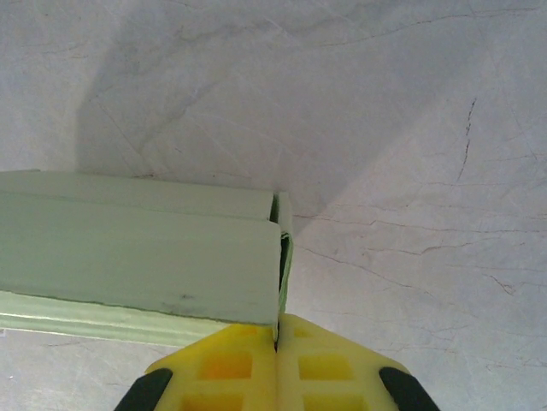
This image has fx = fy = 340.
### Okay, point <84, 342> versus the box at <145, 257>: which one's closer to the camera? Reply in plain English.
Between point <84, 342> and the box at <145, 257>, the lens is nearest to the box at <145, 257>.

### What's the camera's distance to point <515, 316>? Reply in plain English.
From the viewpoint of this photo, point <515, 316> is 19.9 centimetres away.

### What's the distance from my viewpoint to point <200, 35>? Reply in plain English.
Looking through the camera, point <200, 35> is about 19.2 centimetres away.

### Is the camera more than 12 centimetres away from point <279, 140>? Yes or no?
Yes.

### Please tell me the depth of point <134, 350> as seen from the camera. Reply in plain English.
Point <134, 350> has a depth from the camera of 22.7 centimetres.

